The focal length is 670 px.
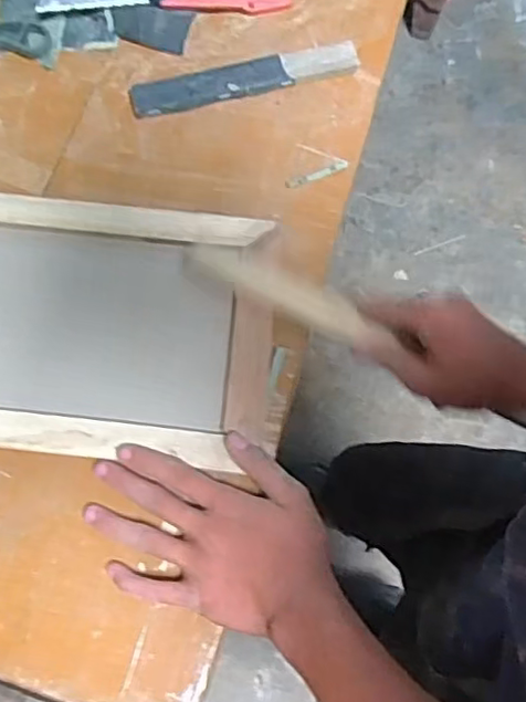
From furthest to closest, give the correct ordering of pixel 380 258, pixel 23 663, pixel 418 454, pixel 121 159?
pixel 380 258
pixel 418 454
pixel 121 159
pixel 23 663

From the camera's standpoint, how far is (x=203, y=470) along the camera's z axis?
483mm

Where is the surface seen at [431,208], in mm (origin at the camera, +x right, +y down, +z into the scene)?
(368, -312, 1518)

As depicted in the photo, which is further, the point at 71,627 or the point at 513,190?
the point at 513,190

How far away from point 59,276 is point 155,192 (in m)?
0.113

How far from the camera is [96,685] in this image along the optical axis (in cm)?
43.6

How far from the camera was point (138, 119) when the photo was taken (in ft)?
1.950

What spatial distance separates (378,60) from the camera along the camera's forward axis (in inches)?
24.74

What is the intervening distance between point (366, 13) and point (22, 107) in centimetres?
33.2

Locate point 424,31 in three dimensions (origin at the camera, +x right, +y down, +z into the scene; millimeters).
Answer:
(388, -773, 1685)

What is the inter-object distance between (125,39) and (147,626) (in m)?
0.508

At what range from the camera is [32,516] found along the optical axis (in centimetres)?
47.0

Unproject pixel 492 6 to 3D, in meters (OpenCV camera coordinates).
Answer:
(0.560, -0.847, 1.726)

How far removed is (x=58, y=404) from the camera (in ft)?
1.622

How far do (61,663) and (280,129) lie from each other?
46.1cm

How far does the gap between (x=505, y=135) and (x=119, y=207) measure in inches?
51.03

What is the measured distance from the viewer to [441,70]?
1650mm

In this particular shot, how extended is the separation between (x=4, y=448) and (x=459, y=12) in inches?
65.56

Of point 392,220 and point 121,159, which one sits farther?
point 392,220

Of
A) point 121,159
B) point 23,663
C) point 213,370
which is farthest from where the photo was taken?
point 121,159

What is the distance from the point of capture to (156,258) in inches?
21.14

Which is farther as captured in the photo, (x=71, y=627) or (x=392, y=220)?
(x=392, y=220)

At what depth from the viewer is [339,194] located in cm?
58.2
